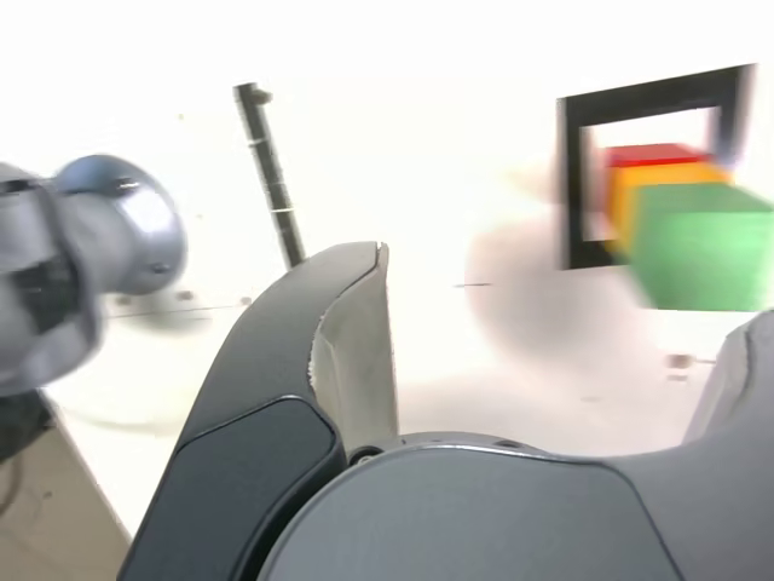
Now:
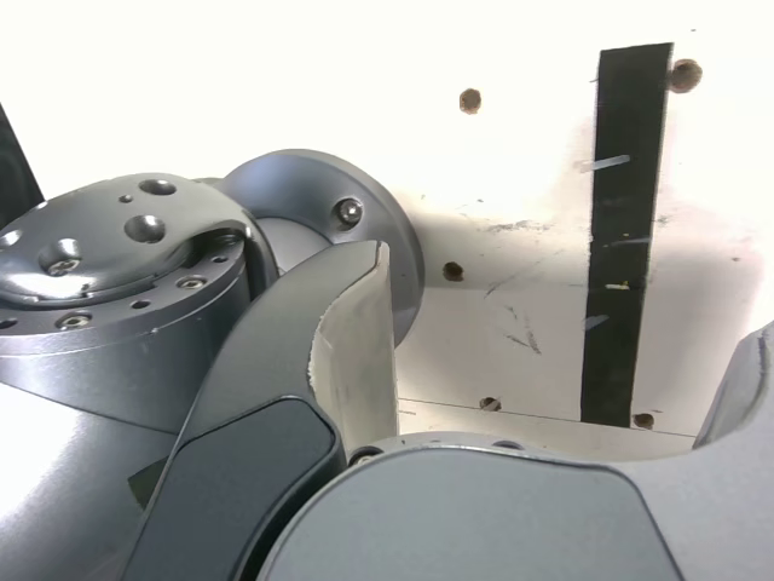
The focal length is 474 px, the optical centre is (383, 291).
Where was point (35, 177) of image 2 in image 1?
out of view
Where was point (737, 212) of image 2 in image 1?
[315, 158]
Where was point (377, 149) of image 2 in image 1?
[136, 147]
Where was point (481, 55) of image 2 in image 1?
[173, 90]
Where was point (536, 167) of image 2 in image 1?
[218, 147]
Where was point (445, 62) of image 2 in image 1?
[157, 96]
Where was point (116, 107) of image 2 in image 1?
out of view
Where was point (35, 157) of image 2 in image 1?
out of view
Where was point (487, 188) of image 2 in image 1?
[198, 162]
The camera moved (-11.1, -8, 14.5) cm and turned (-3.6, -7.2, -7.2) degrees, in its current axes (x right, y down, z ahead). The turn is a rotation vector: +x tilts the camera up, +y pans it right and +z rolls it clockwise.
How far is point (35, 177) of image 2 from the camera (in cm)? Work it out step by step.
Same point in image 1: out of view, so can't triangulate
Estimated depth: about 25.7 cm
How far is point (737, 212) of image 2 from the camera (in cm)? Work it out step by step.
Same point in image 1: (315, 158)
Lens distortion: small
Without the rotation = (315, 158) rotated by (3.6, 7.2, 7.2) degrees = (393, 123)
Disparity in x = 393 - 737 = -344 px
Pixels from centre = 393 - 383 = 10 px
Depth = (focal length * move right - pixels from centre * move ahead) / disparity = (474 * (-11.1) - 10 * 14.5) / (-344) = (-5261.4 - 145) / (-344) = -5406.4 / (-344) = 15.7 cm
